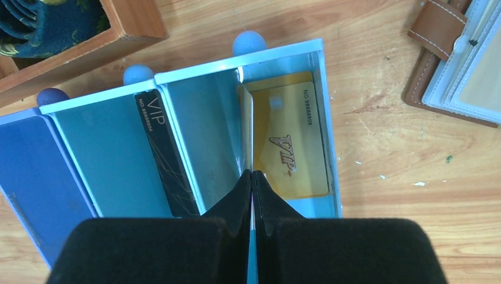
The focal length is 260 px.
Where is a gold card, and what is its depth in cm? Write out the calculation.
Position in the image: (289, 160)
Edge pixels: (278, 87), (294, 198)
Span in the image = √((294 - 278)² + (198 - 87)²) = 112 px
Actual span ≈ 8.8 cm
Distance from the camera = focal length · actual span / span in the image = 260 · 8.8 / 112 = 20.4 cm
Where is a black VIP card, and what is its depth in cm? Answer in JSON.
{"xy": [176, 186], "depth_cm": 20.9}
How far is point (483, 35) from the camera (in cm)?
13.3
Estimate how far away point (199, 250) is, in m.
0.031
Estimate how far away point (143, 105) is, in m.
0.191
